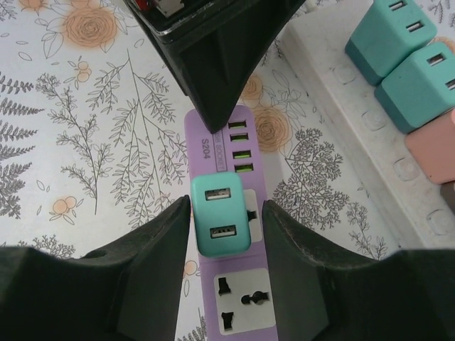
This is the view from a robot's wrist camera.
To set a cup at the far right of the pair in the image, next to which object should it go, the purple power strip located at (x=210, y=150) or the pink plug located at (x=430, y=143)?
1) the purple power strip
2) the pink plug
2
Looking from the bottom of the picture upward, is the pink plug located at (x=430, y=143) seen earlier than the white power strip located at (x=409, y=202)?
1) no
2) yes
1
If the pink plug located at (x=430, y=143) were pushed straight away from the purple power strip located at (x=210, y=150), which way would it move from the camera's view, left or right?
1) left
2) right
2
Between the white power strip located at (x=409, y=202) and the teal USB charger plug located at (x=222, y=225), which has the larger pixel column number, counting from the image's left edge: the teal USB charger plug located at (x=222, y=225) or the white power strip located at (x=409, y=202)?
1) the teal USB charger plug
2) the white power strip
2
To find the white power strip located at (x=409, y=202) in a copy of this photo rotated 180 degrees, should you look on the right or left?
1) right
2) left
2
